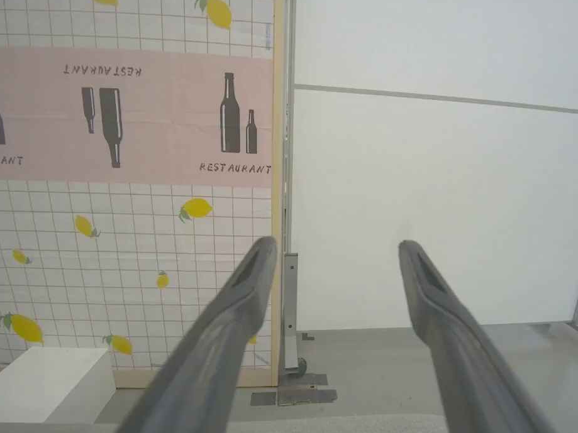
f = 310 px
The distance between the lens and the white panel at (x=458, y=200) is 38 inches.
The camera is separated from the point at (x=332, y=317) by 42 inches.
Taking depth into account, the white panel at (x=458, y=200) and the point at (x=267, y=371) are 32 inches apart.
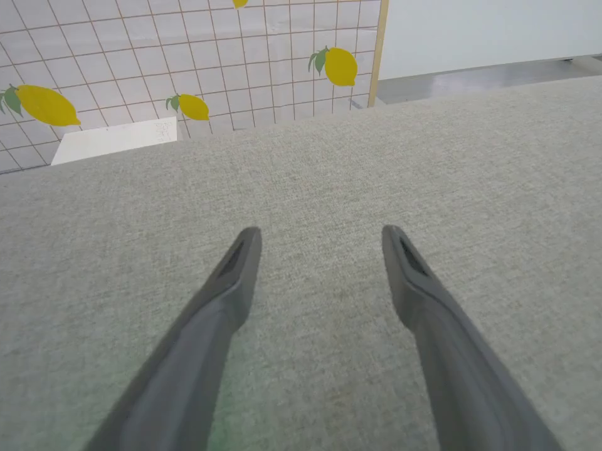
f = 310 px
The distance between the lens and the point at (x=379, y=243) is 5 inches.
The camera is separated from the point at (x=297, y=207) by 6 inches.
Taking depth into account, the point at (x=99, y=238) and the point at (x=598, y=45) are 69 inches apart.
